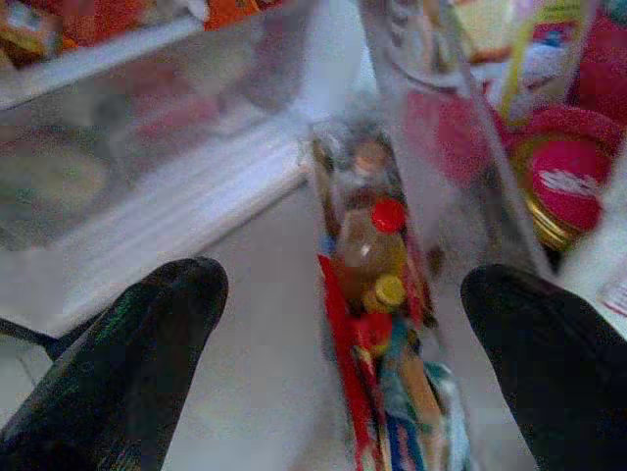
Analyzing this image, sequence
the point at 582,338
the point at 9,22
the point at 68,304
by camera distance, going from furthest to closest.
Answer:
the point at 68,304 > the point at 9,22 > the point at 582,338

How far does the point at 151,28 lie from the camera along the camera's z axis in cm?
43.7

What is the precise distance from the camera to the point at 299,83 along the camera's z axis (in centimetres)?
69.1

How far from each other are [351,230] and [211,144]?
0.336 m

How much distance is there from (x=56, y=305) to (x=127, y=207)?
0.169 metres

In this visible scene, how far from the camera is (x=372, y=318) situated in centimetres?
42.5

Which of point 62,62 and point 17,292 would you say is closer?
point 62,62

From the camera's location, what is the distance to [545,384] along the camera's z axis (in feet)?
0.250

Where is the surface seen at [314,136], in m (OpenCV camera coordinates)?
(0.002, -0.133, 0.559)

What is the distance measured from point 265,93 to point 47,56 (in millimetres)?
332

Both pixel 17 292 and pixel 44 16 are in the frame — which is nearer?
pixel 44 16

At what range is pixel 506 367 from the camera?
0.083 meters

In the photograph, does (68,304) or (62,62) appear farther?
(68,304)

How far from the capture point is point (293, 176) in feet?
2.353

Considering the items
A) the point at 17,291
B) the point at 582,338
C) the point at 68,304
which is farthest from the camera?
the point at 68,304

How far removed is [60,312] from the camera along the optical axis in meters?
0.559

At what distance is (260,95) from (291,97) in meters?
0.072

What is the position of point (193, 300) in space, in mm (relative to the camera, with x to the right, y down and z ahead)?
(-26, 15, 86)

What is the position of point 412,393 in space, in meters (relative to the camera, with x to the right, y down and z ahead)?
(0.096, 0.158, 0.379)

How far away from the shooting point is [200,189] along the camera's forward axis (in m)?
0.643

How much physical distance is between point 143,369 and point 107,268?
58.4 centimetres

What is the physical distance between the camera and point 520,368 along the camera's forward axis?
0.080 m

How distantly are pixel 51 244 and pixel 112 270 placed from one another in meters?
0.085
